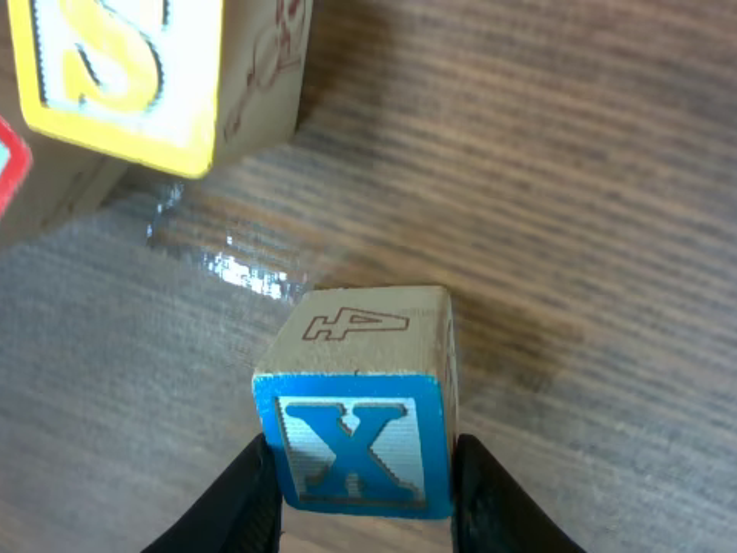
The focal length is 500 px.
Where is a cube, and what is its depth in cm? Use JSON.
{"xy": [353, 375], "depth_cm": 7.5}
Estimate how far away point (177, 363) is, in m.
0.12
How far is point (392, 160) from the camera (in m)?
0.09
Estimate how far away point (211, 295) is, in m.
0.11
